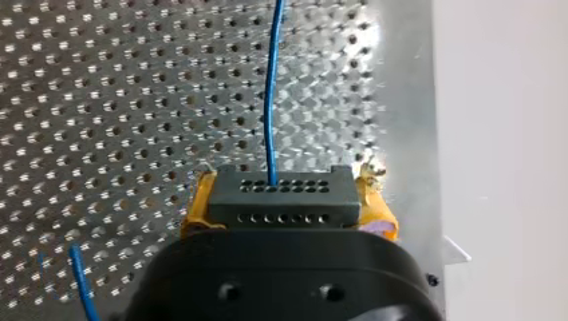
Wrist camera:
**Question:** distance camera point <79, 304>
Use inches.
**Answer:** 13.6 in.

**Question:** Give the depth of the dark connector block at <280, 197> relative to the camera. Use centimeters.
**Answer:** Maybe 11.0 cm.

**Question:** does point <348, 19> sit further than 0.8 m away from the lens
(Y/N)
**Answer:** N

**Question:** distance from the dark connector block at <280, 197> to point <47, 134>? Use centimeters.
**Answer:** It comes to 29.9 cm.

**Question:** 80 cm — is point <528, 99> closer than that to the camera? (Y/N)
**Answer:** Y

